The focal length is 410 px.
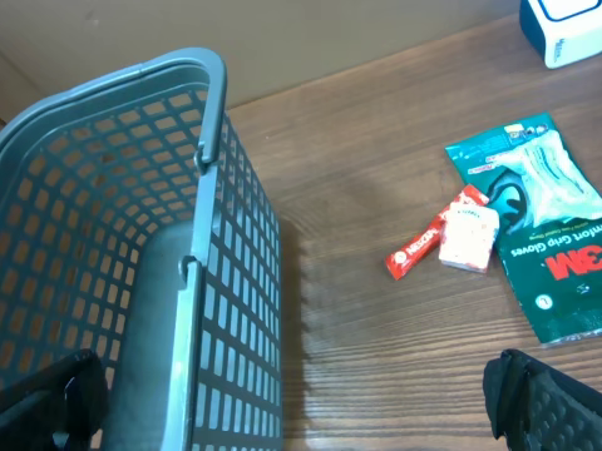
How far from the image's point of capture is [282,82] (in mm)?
769

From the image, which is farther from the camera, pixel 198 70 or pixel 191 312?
pixel 198 70

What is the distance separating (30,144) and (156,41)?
30.2 centimetres

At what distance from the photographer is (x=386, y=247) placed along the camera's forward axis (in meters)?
0.542

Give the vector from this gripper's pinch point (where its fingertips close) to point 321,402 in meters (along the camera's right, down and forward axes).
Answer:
(0.025, 0.172, 0.375)

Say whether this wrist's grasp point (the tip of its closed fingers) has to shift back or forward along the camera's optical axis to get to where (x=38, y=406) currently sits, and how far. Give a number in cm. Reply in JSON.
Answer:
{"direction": "back", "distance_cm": 2.3}

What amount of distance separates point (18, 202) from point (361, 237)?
0.424 metres

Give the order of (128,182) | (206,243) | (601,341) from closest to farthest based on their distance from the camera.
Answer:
(206,243) < (601,341) < (128,182)

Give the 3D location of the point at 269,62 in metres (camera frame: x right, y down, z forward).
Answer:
(-0.058, -0.294, 0.731)

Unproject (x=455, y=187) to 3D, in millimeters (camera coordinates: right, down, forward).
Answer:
(210, -52, 551)

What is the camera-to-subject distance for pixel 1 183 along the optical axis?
45.4 cm

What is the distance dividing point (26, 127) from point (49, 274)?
177 mm

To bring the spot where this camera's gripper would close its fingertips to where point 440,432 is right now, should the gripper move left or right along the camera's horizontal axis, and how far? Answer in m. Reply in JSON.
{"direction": "right", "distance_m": 0.145}

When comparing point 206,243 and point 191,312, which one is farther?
point 206,243

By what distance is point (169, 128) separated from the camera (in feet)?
1.612

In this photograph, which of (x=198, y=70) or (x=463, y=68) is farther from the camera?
(x=463, y=68)

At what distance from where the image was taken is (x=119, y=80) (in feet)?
1.447

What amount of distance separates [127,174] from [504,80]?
57.2cm

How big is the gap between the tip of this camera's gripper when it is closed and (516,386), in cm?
4.8

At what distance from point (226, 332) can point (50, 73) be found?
0.650 m

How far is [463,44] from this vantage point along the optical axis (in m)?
0.684

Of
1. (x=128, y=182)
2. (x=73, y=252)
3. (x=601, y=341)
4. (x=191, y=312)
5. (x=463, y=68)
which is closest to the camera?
(x=191, y=312)

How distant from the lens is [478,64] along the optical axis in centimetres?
64.9

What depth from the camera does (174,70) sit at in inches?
16.76

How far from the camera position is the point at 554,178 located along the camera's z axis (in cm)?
47.3

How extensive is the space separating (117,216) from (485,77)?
1.982ft

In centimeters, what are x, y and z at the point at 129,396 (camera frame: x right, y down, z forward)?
(-22.8, 22.8, 53.8)
